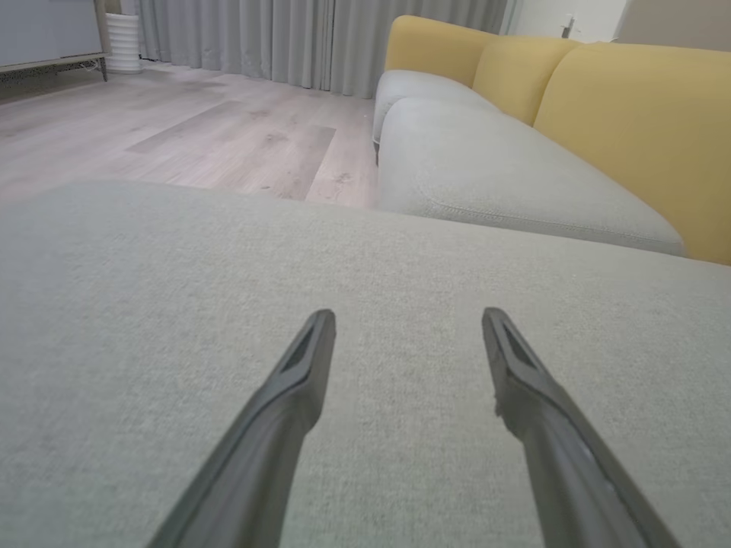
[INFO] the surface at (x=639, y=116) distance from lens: 882 millimeters
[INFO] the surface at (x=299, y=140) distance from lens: 1973 millimeters
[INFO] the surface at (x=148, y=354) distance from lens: 216 millimeters
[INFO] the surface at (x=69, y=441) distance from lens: 174 millimeters
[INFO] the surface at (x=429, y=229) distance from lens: 401 millimeters
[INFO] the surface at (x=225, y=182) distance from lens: 1380 millimeters
